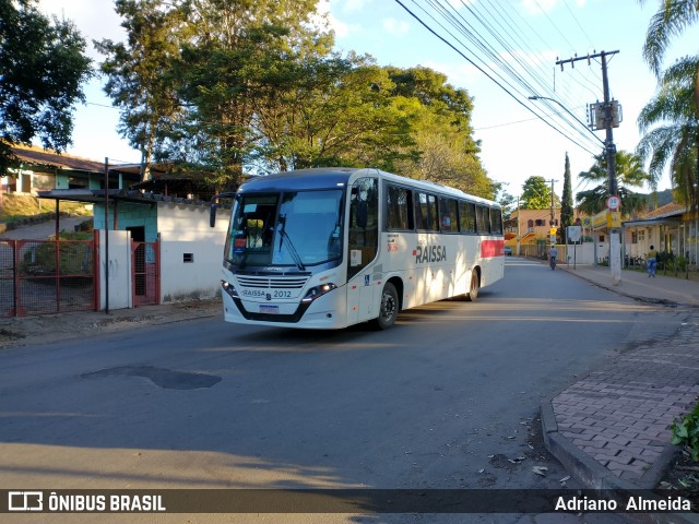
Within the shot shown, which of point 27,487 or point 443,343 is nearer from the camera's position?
point 27,487

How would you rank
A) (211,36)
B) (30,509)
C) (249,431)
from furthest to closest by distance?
(211,36), (249,431), (30,509)

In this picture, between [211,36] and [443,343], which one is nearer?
[443,343]

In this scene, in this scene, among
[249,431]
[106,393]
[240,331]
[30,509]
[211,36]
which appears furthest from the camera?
[211,36]

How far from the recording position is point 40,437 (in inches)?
207

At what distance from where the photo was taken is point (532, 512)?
3.83 m

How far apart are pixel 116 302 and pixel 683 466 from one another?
14224 mm

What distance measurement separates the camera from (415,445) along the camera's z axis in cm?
501

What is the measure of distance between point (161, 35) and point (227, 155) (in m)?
11.8

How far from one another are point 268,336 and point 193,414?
192 inches

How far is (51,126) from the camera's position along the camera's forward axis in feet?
44.4

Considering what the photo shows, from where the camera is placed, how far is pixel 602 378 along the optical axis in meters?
7.18

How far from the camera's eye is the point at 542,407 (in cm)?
580

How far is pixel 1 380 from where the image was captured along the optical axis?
302 inches

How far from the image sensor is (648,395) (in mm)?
6254

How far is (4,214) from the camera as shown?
34125 millimetres

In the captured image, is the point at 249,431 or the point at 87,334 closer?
the point at 249,431

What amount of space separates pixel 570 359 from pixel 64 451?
7080 millimetres

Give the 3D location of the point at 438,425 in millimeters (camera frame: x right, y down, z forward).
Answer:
(901, 1652, 5574)

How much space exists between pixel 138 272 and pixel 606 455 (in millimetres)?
14535

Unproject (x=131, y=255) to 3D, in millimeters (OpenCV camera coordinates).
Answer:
(-6177, -170, 15617)

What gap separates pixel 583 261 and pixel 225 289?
53750 millimetres

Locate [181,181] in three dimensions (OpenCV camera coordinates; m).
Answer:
(-9.59, -4.59, 31.50)
